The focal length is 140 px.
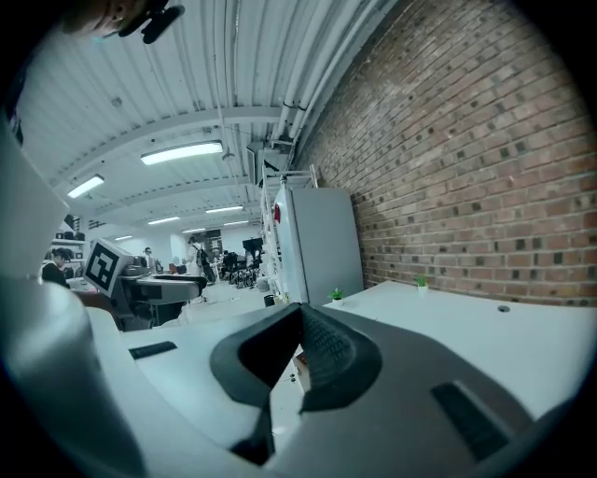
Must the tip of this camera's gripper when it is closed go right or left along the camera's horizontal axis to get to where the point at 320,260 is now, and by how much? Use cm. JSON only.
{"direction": "right", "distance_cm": 14.6}

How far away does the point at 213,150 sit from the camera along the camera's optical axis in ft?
4.98

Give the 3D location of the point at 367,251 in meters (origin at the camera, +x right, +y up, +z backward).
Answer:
(0.542, -0.128, -1.075)

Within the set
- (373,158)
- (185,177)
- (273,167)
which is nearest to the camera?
(373,158)

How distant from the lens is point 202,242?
348.9 cm

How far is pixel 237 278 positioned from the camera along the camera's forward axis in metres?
3.79

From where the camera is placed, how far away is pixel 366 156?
90.5 cm

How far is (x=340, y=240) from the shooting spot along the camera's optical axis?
101.6cm

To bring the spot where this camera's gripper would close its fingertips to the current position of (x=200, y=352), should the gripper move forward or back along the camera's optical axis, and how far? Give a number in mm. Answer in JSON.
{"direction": "back", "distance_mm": 64}

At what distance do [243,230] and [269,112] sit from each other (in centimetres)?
308.4

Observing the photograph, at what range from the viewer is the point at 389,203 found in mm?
808

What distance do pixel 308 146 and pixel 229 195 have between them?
2.64 meters

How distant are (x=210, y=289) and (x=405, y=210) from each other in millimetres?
4585

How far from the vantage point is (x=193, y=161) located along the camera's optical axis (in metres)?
2.12

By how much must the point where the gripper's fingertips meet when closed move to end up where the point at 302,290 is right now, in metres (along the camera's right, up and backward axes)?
(0.024, -0.314, -0.795)

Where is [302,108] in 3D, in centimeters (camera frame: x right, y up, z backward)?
(2.6, 132.8, -117.7)

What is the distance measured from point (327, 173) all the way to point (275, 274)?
5.224 ft

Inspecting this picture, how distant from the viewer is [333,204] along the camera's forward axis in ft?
3.35

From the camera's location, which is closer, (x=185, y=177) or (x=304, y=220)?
(x=304, y=220)

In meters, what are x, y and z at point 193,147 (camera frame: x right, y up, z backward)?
(-1.326, 1.104, -1.329)

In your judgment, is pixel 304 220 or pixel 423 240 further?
pixel 304 220

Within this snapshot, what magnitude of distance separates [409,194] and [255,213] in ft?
11.96

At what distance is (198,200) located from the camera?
329.6 centimetres

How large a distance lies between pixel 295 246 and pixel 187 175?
313.1cm

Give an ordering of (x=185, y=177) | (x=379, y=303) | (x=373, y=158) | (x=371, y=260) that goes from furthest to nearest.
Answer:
(x=185, y=177) > (x=371, y=260) > (x=373, y=158) > (x=379, y=303)

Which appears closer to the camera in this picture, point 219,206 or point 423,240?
point 423,240

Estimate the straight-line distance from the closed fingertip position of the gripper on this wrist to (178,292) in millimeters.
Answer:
178
